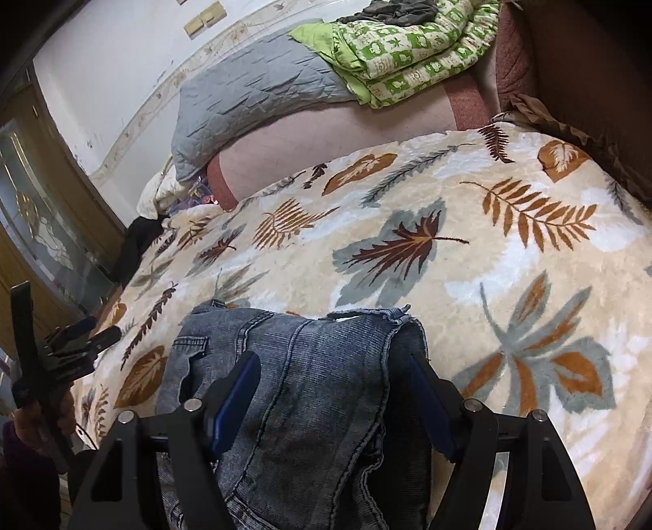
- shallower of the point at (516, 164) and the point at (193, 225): point at (516, 164)
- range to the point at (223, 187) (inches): 25.5
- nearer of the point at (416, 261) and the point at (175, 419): point at (175, 419)
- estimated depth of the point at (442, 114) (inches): 16.6
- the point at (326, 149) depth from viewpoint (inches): 21.0
